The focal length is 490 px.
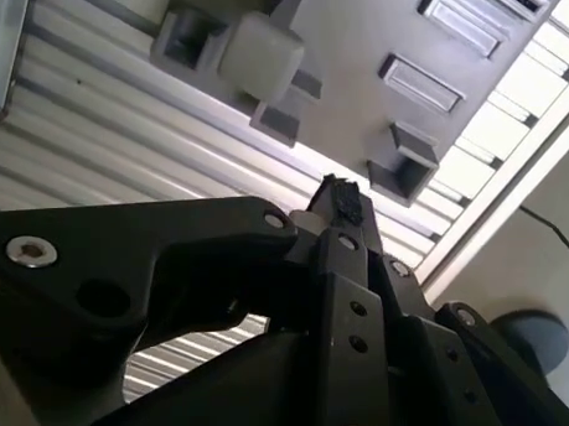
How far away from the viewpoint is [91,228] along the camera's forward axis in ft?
0.27

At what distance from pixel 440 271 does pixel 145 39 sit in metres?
0.30

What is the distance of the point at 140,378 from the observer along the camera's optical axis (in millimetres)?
509

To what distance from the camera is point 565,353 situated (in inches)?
58.71

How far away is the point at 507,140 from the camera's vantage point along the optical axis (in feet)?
1.16

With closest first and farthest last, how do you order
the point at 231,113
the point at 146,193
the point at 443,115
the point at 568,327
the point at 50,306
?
the point at 50,306, the point at 443,115, the point at 231,113, the point at 146,193, the point at 568,327

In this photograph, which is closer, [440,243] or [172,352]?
[440,243]

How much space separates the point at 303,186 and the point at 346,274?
11.30 inches

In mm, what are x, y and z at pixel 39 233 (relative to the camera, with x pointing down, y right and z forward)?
(3, -36, 76)

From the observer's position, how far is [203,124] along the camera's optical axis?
0.37 metres

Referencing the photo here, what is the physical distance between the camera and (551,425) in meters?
0.08

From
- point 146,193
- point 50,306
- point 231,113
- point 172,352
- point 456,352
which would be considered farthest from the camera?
point 172,352

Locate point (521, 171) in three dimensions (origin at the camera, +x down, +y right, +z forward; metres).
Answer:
(-0.033, 0.186, 0.370)

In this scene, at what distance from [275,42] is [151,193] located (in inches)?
9.27

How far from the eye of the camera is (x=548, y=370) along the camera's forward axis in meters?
1.53

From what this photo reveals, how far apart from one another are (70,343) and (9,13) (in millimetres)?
332

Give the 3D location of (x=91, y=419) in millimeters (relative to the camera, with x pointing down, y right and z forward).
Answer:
(28, -26, 67)

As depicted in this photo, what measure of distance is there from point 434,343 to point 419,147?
26.4 centimetres

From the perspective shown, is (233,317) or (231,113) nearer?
(233,317)

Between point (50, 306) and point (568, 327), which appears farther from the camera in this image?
point (568, 327)

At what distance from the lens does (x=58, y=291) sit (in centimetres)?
6.8

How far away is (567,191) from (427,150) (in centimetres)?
109.3

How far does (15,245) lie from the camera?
72 millimetres
